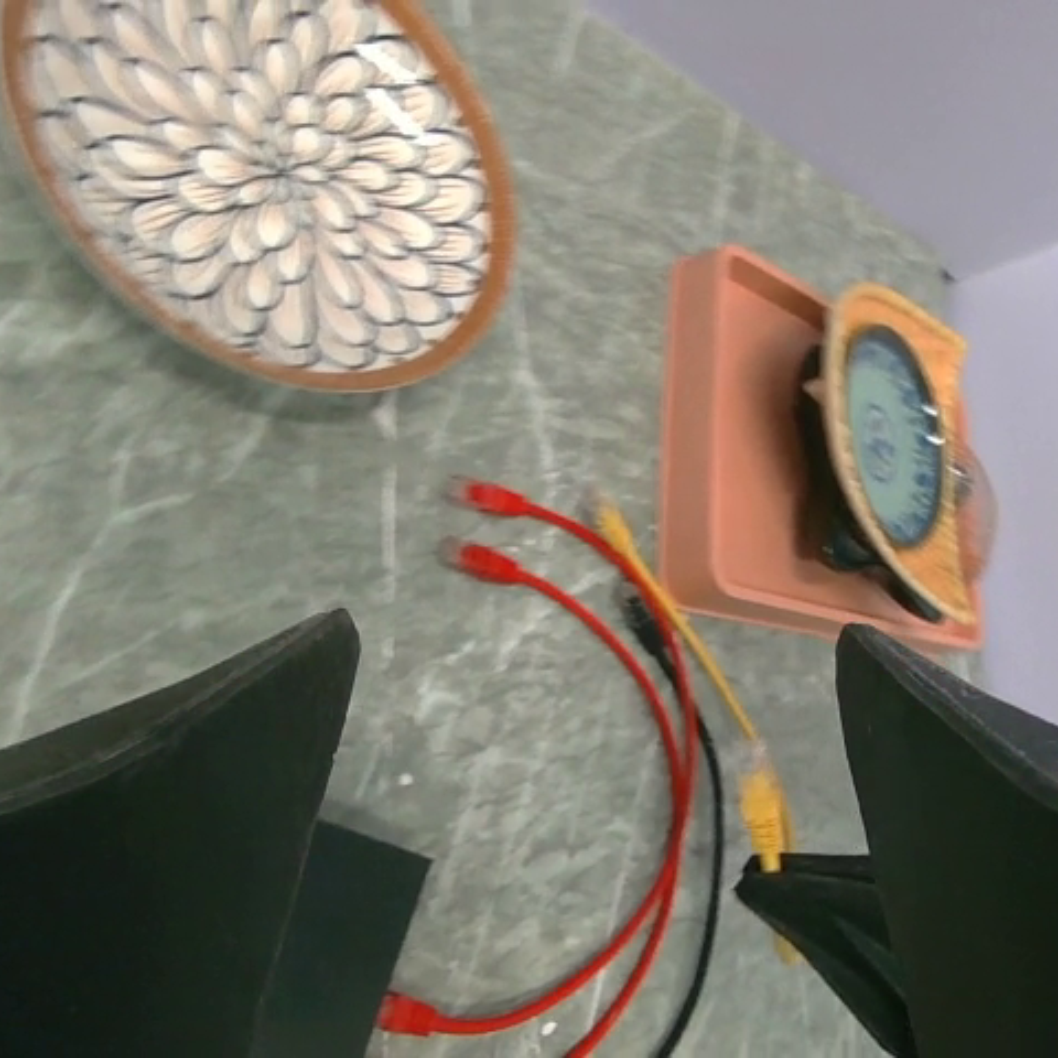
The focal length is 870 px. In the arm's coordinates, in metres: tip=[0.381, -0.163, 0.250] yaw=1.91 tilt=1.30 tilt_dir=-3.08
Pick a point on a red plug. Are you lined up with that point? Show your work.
Red plug: at (488, 497)
Spot straight below the gripper: (151, 713)
Gap right in the image ≈ 0.128 m
Gap up in the image ≈ 0.112 m
Image right, in the arm's axes = (cos(yaw), sin(yaw)) = (cos(1.91), sin(1.91)) = (-0.333, 0.943)
Image up, in the arm's axes = (-sin(yaw), cos(yaw)) = (-0.943, -0.333)
Move = gap right * image right + gap up * image up = 0.128 * (-0.333, 0.943) + 0.112 * (-0.943, -0.333) = (-0.148, 0.083) m
Target = tip + move = (0.381, -0.163) + (-0.148, 0.083) = (0.233, -0.080) m
Length of the move = sqrt((-0.148)^2 + 0.083^2) = 0.170 m
Lined up (within 0.02 m)? 0.170 >= 0.02, so no
